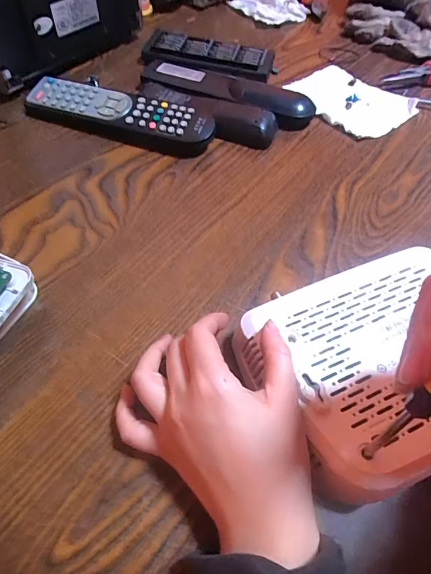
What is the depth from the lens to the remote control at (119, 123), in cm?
38.8
